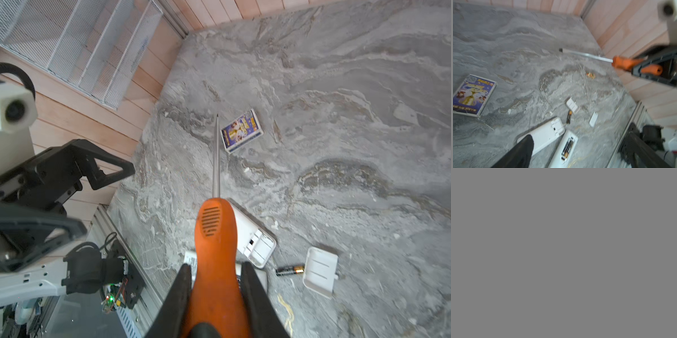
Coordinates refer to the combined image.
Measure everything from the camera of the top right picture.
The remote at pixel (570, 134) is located 25.7 cm from the end effector's fingertips.
